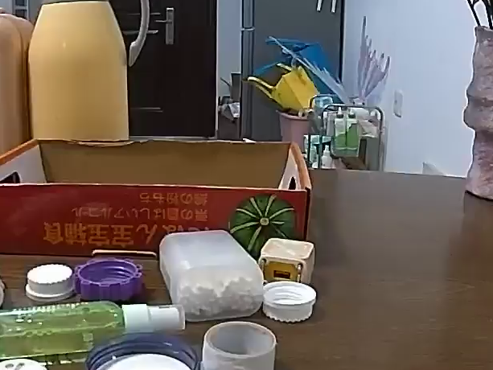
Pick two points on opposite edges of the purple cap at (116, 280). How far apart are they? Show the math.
True size ≈ 5.2 cm
Edges: (76, 280), (143, 280)
Size in the image = 143 - 76 = 67 px
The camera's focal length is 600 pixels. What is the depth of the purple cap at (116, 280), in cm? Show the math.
Depth = focal length · true size / size in the image = 600 · 5.2 / 67 = 46.6 cm
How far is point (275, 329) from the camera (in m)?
0.426
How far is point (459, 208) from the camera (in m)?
0.719
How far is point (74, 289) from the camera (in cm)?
47.9
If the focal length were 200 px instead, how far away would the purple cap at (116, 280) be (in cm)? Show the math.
Depth = focal length · true size / size in the image = 200 · 5.2 / 67 = 15.5 cm
